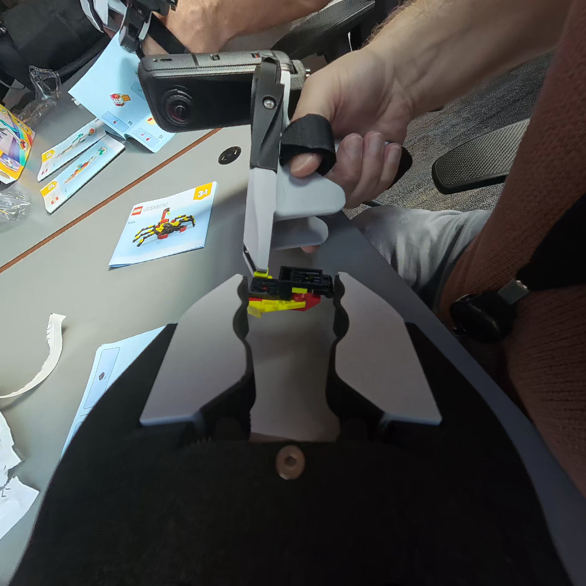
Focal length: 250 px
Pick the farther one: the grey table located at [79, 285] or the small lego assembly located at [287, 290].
The grey table.
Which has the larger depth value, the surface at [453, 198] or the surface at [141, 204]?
The surface at [453, 198].
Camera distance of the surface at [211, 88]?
17.9 centimeters.
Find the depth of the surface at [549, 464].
12.0 centimeters.
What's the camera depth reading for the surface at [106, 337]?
25.6 centimeters.
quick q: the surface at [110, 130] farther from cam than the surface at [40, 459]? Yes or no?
Yes.
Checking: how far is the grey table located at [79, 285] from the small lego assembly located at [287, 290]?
32.2 centimeters.
